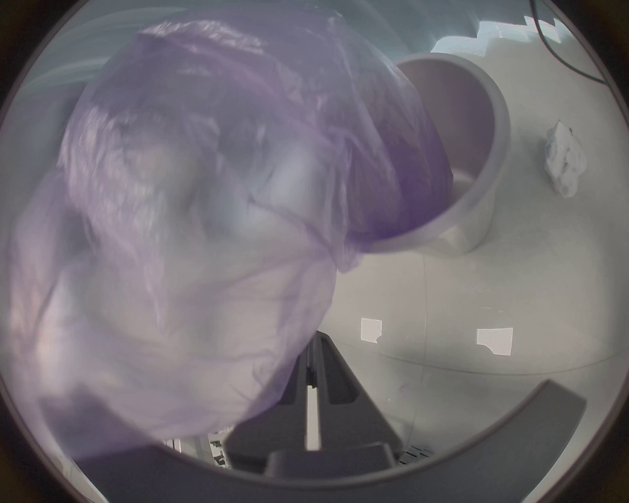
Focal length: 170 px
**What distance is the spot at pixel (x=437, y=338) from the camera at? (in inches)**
About 9.2in

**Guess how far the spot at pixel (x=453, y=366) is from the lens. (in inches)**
About 7.8in

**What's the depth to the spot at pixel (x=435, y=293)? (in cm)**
About 25.7cm

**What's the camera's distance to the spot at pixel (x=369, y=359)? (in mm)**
About 332mm

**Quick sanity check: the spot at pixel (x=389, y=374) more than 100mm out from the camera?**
Yes

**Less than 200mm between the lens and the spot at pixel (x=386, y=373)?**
No

